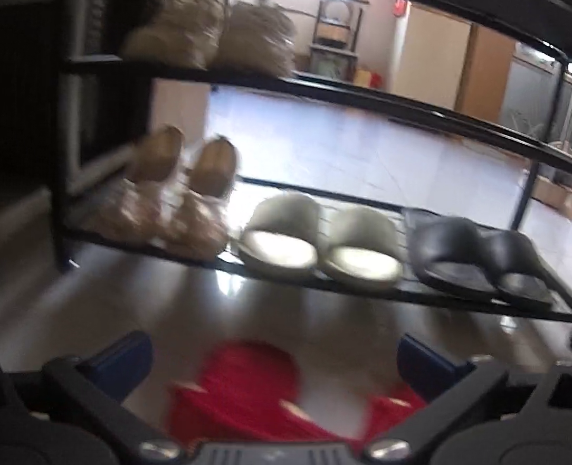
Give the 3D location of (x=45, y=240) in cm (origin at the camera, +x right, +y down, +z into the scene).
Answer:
(-35.4, 1.0, 50.2)

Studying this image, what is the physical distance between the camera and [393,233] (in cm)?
49.3

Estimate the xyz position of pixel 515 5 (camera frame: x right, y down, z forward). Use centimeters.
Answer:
(32.3, -31.9, 41.3)

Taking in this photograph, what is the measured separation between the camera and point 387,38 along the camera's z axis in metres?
2.770

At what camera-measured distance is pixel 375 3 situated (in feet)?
8.858

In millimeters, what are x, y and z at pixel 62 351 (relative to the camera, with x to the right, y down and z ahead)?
(-224, 118, 334)

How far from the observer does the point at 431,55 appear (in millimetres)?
2423

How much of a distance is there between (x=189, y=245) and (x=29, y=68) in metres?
0.401

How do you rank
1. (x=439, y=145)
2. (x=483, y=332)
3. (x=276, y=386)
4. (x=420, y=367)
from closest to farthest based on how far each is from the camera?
1. (x=420, y=367)
2. (x=276, y=386)
3. (x=483, y=332)
4. (x=439, y=145)

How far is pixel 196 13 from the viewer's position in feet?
1.266

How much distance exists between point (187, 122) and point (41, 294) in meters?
0.646

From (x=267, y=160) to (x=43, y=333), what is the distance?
91.7cm

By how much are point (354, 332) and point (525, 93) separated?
2751mm

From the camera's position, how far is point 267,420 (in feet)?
0.957

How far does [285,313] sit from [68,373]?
39.4 centimetres

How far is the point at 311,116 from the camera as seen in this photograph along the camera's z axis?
2.198 m

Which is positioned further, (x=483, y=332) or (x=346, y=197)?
(x=346, y=197)

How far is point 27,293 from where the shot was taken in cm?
39.4

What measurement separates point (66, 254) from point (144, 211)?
129 mm

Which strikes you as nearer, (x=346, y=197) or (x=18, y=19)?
(x=18, y=19)

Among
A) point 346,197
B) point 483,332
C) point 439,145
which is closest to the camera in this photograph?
point 483,332

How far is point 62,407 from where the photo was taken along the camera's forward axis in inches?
2.84

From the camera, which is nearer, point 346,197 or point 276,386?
point 276,386
